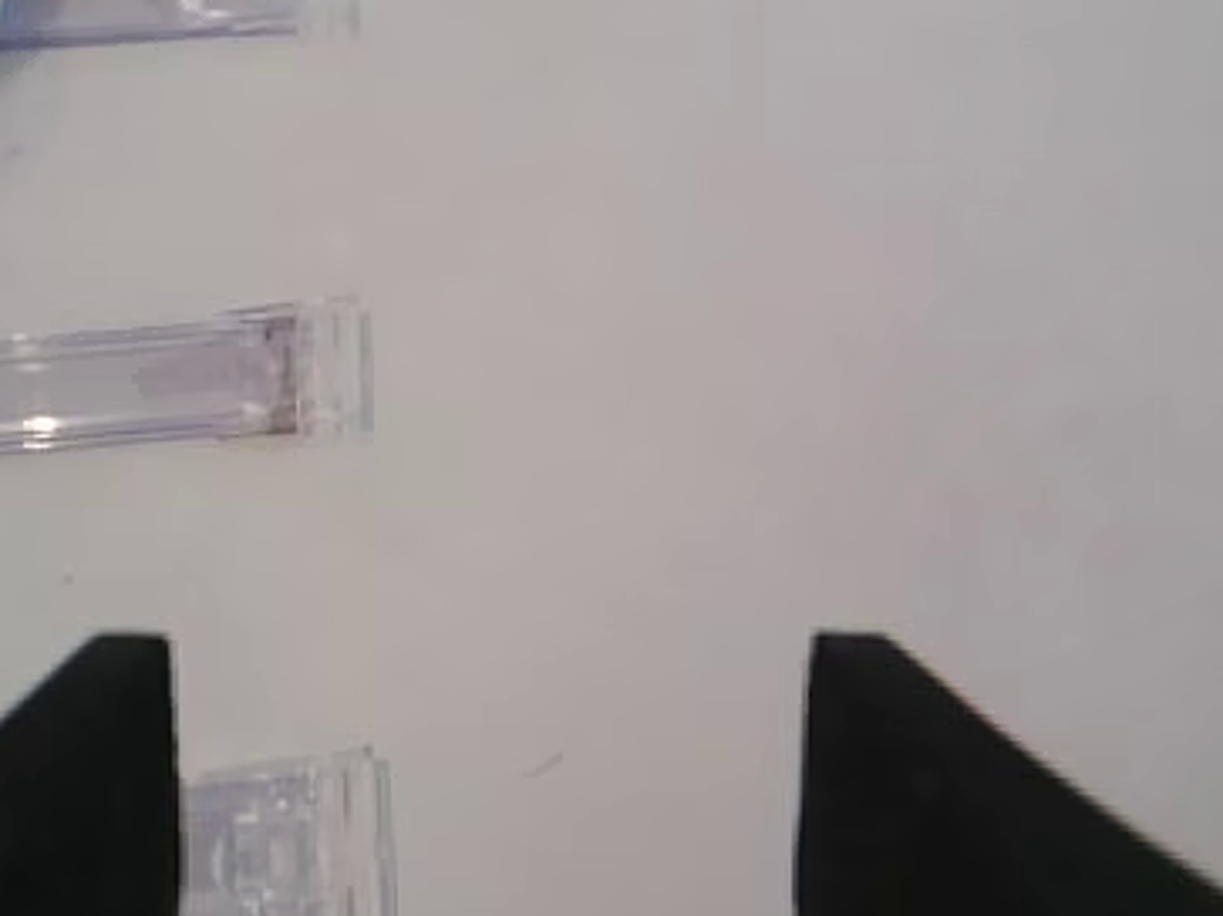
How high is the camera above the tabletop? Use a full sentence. The lens's height over the tabletop is 32.3cm.
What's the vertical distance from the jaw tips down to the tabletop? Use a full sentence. To bring its tips level with the tabletop, the hand must descend 21.0cm.
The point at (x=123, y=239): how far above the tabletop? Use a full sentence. Measured up from the tabletop, the point at (x=123, y=239) is at 0.0cm.
